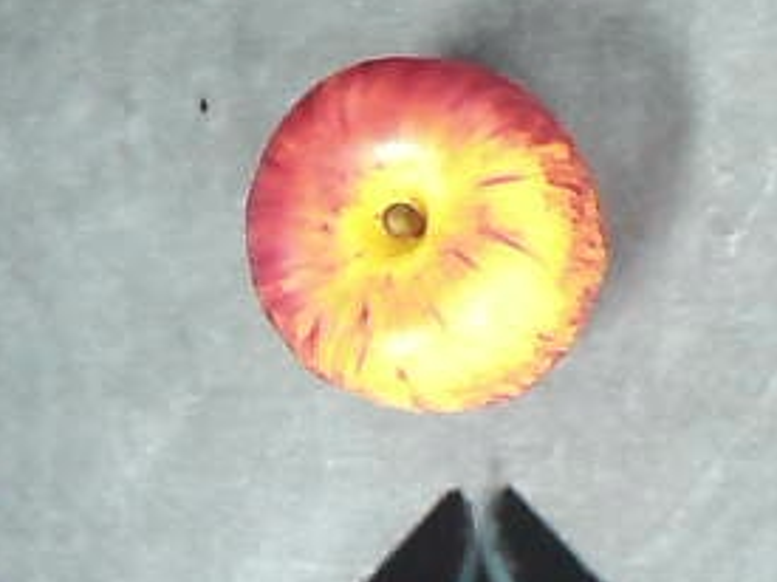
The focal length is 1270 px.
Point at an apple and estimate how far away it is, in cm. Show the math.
Position in the image: (428, 244)
Opposite edges: (247, 233), (603, 233)
Span in the image = 603 - 247 = 356 px
True span: about 7.3 cm
Depth = focal length * true span / span in the image = 1270 * 7.3 / 356 = 26.0 cm
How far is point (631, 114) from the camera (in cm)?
29.8
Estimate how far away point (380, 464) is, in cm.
32.2
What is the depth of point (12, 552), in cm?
36.4
